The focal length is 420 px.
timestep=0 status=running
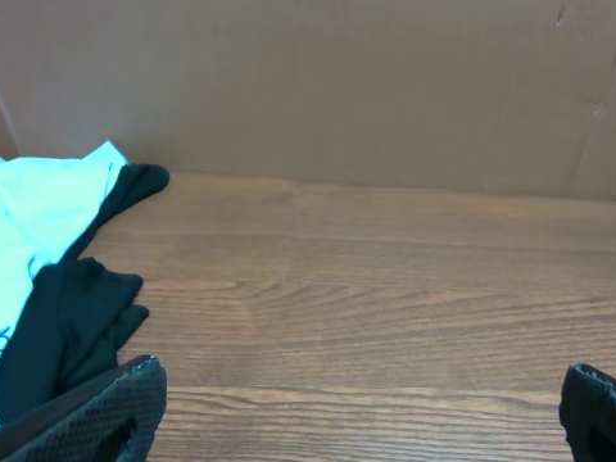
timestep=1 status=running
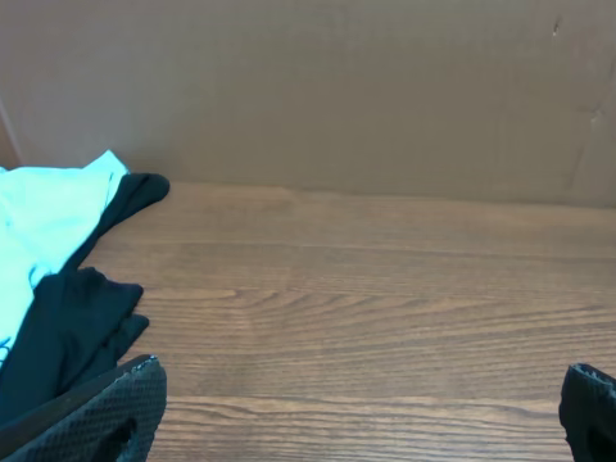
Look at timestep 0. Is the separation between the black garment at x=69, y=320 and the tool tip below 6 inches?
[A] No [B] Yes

[A] No

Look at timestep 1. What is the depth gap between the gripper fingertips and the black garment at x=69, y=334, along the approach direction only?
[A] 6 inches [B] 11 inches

[A] 6 inches

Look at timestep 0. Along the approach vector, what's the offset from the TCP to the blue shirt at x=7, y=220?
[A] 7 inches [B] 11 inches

[B] 11 inches

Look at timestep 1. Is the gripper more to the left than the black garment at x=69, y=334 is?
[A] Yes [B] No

[B] No

